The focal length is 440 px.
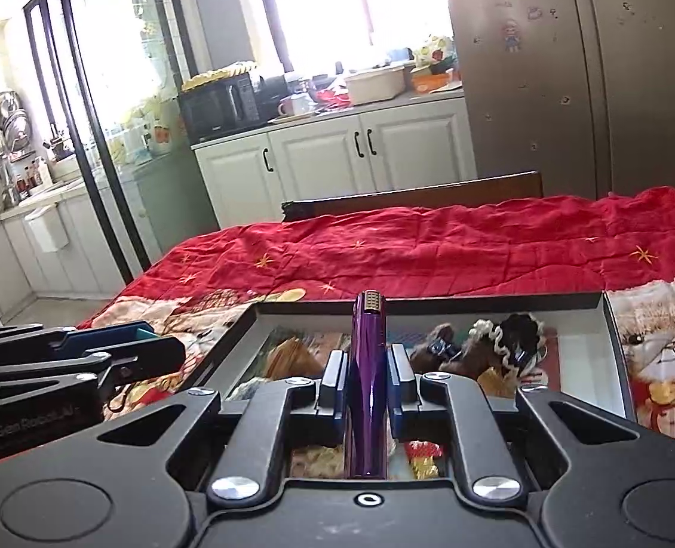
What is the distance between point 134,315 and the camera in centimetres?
57.0

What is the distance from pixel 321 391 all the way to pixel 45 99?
13.456ft

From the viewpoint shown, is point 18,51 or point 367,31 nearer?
point 367,31

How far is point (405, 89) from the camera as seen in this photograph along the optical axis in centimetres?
179.8

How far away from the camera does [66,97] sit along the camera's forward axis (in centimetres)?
151.7

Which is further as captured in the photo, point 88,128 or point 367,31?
point 367,31

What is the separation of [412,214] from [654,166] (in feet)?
3.49

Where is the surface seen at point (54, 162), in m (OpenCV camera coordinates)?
(-2.409, -0.900, 3.127)

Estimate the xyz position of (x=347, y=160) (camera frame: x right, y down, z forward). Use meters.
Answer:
(0.042, -0.490, 1.879)

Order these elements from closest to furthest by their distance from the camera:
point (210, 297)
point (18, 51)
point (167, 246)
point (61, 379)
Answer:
point (61, 379)
point (210, 297)
point (167, 246)
point (18, 51)

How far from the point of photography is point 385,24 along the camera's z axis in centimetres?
195.7

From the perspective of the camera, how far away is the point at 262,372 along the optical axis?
385 millimetres

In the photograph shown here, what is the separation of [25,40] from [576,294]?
4297 millimetres

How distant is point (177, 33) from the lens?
6.926ft

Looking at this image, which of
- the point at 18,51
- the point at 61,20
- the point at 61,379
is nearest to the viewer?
the point at 61,379

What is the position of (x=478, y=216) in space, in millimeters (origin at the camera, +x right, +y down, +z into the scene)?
(182, -74, 553)

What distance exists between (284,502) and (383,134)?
6.005ft

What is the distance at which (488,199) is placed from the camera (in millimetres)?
674

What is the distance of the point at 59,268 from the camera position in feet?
9.20

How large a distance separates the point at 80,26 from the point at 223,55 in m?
0.87

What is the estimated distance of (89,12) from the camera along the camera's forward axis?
167.4 centimetres

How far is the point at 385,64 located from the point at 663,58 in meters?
1.12
